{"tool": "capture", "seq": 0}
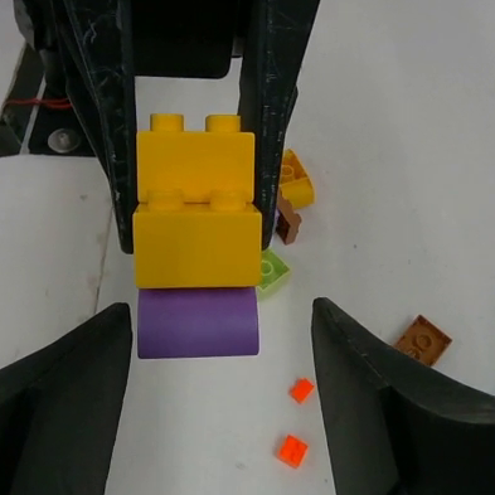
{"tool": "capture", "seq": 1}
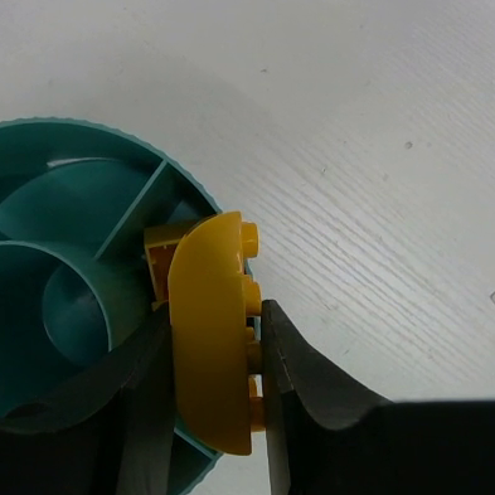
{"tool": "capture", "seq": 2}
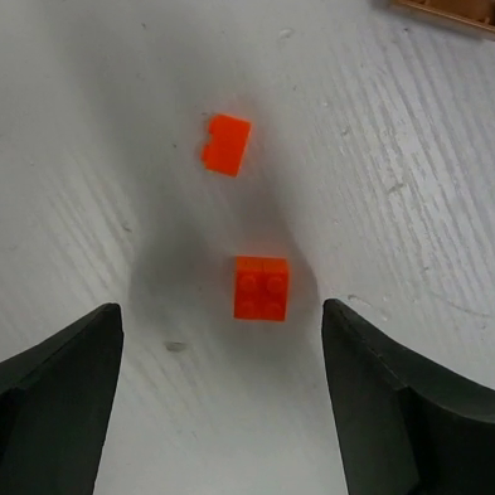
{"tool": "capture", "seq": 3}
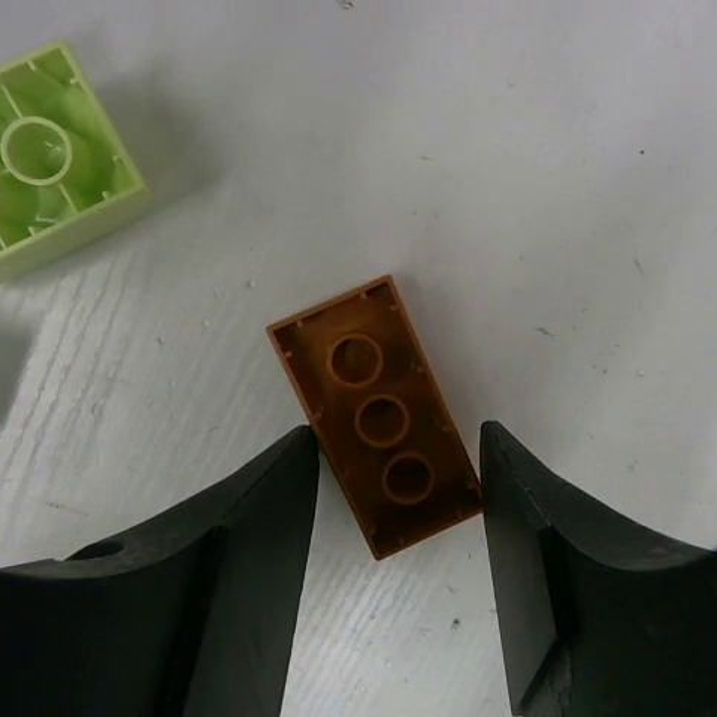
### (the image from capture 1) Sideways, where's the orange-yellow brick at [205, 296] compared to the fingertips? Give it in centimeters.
left: 0.3

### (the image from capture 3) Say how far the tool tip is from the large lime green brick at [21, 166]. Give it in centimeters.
10.0

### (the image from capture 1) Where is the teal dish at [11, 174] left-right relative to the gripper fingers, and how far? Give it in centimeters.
left: 9.5

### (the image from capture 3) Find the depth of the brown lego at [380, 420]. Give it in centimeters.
14.2

